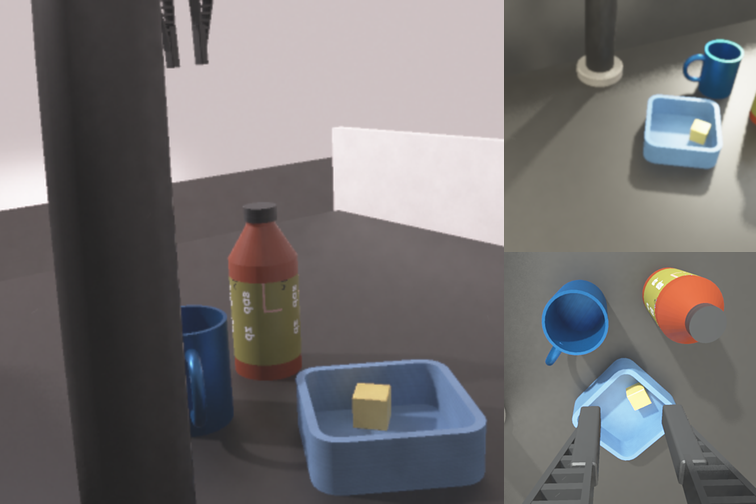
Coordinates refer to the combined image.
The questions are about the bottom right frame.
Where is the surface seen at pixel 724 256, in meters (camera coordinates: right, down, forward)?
(0.117, -0.150, 0.351)

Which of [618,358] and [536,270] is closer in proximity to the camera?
[536,270]

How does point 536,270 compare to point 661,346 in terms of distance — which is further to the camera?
point 661,346

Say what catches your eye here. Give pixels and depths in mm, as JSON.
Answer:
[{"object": "cube", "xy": [637, 396], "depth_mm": 392}, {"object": "bottle", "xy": [685, 306], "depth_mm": 239}, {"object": "mug", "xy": [575, 320], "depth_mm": 363}, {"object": "tray", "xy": [620, 414], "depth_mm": 434}]

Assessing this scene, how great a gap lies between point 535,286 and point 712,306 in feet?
0.752

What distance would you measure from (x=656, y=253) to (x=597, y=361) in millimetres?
161

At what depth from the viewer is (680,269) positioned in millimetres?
353

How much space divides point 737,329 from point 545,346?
26.8cm

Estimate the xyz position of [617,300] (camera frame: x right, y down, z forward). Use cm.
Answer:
(-1.7, -10.1, 36.2)

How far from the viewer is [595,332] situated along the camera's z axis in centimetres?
34.4

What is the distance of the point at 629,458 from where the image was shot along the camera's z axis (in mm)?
427

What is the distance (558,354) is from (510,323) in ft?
0.345

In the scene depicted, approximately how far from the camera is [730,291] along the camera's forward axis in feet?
1.217

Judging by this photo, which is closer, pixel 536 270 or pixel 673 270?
pixel 673 270

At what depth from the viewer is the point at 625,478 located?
497 millimetres

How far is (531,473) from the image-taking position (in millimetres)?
474

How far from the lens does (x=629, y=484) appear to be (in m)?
0.504

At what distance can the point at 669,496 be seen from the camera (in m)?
0.526
